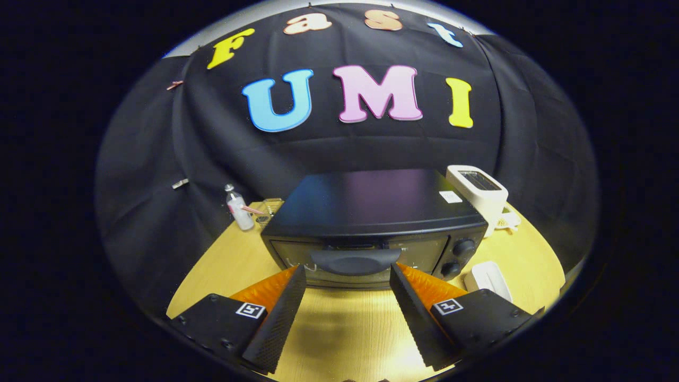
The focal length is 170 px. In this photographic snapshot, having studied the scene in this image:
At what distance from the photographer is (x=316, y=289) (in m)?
0.287

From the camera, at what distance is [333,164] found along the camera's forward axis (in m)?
0.780

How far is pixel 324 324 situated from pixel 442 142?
0.923m

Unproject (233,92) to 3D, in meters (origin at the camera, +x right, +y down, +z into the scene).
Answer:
(-0.559, -0.609, 0.573)

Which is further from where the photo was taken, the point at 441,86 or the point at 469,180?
the point at 441,86

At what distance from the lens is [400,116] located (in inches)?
26.85

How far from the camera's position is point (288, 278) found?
11.8 cm

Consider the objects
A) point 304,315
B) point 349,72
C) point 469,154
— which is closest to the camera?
point 304,315

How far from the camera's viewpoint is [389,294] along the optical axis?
0.260 m

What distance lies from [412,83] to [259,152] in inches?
32.33

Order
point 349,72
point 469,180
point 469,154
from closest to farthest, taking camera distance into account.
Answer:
point 469,180 → point 349,72 → point 469,154

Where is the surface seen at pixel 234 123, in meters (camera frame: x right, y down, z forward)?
(-0.534, -0.413, 0.646)

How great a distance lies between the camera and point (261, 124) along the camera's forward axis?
67.6 centimetres

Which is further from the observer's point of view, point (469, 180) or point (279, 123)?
point (279, 123)

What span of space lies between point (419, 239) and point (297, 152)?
0.703 meters

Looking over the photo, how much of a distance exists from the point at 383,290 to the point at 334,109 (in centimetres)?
76.2

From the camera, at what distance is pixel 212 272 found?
0.310 m

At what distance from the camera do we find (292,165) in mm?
770

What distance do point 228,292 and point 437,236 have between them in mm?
416

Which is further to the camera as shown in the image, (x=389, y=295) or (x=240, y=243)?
(x=240, y=243)

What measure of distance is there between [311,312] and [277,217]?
19.9 cm

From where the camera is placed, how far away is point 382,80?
60.1 cm

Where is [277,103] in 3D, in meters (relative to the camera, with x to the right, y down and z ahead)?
(-0.308, -0.496, 0.637)
